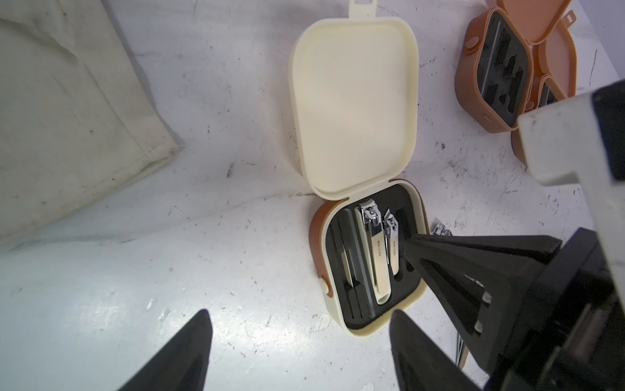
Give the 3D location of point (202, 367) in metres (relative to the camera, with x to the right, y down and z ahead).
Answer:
(-0.038, 0.055, 0.078)

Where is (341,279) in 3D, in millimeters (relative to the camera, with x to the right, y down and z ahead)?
(22, 61, 182)

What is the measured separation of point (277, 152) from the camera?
0.553 feet

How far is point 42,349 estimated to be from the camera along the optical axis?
114mm

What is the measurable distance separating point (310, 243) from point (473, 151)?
231 mm

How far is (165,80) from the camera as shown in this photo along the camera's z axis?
13.4cm

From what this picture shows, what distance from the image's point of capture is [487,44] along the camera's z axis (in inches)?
10.07

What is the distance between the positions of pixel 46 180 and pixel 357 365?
250 mm

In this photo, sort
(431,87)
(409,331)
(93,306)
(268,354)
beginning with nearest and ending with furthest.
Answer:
(409,331)
(93,306)
(268,354)
(431,87)

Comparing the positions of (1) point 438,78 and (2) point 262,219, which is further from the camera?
(1) point 438,78

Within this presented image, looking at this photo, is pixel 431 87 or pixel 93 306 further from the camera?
pixel 431 87

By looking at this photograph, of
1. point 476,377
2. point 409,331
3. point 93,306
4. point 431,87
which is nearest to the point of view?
point 409,331

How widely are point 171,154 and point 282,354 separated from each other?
155 mm

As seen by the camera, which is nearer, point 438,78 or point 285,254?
point 285,254

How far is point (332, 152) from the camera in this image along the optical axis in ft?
0.54

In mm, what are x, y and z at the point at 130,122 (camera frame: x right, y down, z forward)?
(-100, -38, 122)

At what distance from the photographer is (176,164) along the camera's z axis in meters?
0.14

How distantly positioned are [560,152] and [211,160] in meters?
0.17

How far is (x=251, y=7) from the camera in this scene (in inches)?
6.13

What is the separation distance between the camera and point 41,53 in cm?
10.5

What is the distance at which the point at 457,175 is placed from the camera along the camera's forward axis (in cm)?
26.6

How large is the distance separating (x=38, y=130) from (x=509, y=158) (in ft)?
1.47

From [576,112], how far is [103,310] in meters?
0.23
